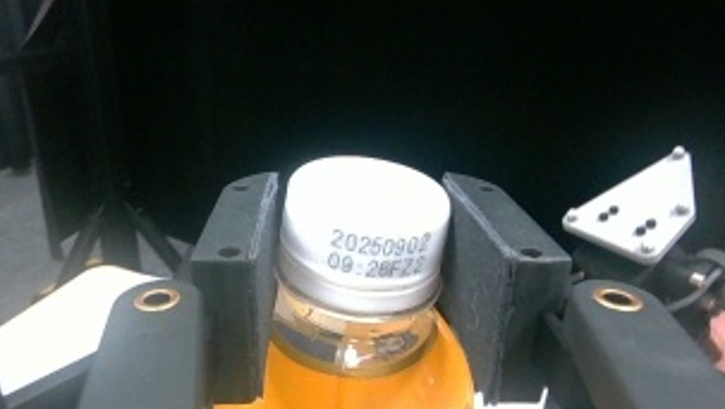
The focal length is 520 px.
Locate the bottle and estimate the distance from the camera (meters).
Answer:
(357, 386), 0.095 meters

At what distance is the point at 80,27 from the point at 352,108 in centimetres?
68.3

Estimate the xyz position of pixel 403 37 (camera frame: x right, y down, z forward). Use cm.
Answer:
(8.0, -33.8, 108.0)

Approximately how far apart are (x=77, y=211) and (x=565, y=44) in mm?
1290

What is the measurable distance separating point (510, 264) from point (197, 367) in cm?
4.7

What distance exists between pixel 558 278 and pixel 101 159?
4.886 ft

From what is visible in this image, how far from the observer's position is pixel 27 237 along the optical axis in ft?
6.02

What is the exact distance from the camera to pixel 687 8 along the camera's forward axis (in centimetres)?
84.7

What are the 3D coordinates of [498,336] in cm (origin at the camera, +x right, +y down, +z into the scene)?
(2.1, 2.1, 8.3)

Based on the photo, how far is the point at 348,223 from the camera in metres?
0.09

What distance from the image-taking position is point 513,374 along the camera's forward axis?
0.277ft

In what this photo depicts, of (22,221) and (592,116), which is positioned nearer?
(592,116)

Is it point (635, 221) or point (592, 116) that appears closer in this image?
point (635, 221)

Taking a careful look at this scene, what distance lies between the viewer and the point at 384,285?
0.09 m

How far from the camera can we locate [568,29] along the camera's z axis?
94.3 cm

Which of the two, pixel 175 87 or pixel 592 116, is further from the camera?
pixel 175 87

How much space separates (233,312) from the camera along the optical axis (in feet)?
0.26

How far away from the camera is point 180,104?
1.35m

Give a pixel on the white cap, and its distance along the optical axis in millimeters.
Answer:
(364, 233), 90 millimeters
